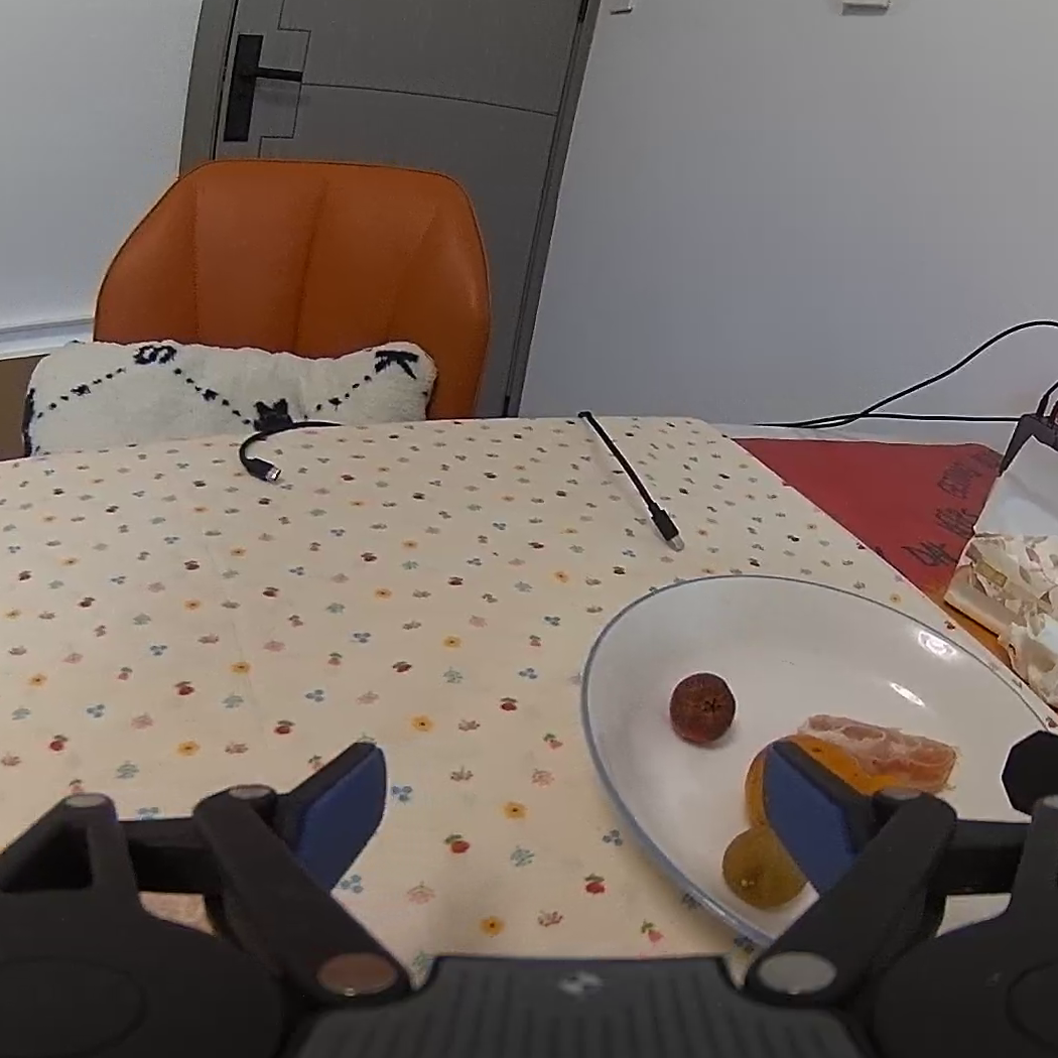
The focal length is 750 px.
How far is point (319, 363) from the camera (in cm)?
77.7
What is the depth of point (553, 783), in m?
0.265
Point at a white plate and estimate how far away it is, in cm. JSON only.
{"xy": [796, 652], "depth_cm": 33.2}
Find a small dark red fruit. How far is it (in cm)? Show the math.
Location: (700, 702)
Edge pixels: (702, 673), (702, 743)
Size in the image = 743 - 673 = 70 px
Real size ≈ 2.7 cm
Depth = focal length × real size / size in the image = 750 × 2.7 / 70 = 28.9 cm
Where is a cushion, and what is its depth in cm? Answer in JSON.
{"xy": [96, 393], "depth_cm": 65.3}
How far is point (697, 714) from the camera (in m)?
0.278
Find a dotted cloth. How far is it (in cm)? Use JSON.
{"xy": [158, 629], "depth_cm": 28.5}
